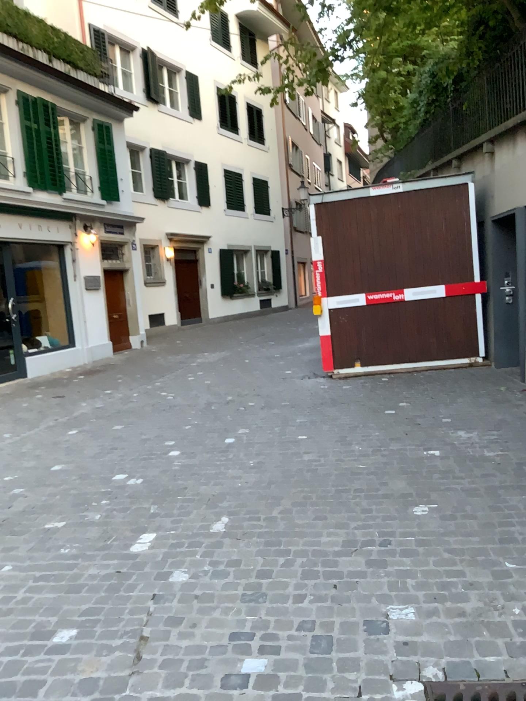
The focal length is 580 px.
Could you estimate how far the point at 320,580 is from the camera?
262 cm

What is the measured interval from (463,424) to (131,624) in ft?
11.1

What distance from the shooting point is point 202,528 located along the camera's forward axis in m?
3.33

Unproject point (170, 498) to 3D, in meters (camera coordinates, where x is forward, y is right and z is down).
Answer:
(3.89, -0.61, 1.04)

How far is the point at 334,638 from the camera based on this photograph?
2211 mm

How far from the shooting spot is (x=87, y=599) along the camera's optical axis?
104 inches

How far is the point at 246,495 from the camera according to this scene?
381cm

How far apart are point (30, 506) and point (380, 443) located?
2.65 meters

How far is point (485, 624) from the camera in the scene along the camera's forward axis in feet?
7.31

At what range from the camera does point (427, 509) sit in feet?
10.8

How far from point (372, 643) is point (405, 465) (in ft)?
6.67

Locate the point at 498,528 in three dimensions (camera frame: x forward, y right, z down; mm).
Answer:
(2973, 1207, 946)

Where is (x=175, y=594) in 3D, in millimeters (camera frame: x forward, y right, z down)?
(2615, -388, 1127)

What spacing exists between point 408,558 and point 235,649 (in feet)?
3.19

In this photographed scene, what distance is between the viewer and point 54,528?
3.56m

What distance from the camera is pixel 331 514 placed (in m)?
3.35
